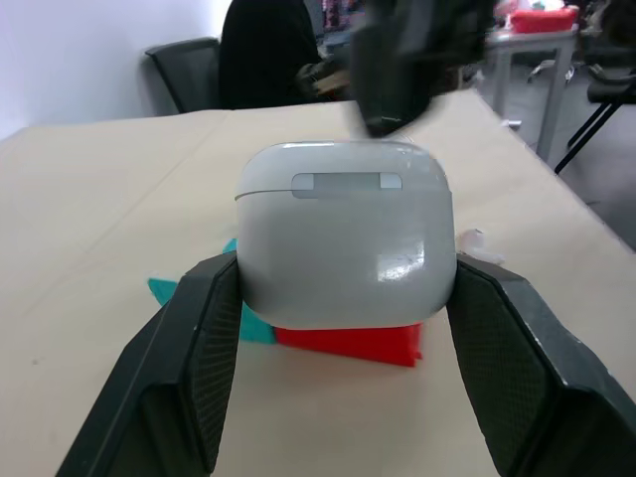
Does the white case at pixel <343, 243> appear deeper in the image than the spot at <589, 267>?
nope
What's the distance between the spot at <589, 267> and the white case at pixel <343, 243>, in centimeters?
24.4
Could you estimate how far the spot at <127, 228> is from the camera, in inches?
15.5
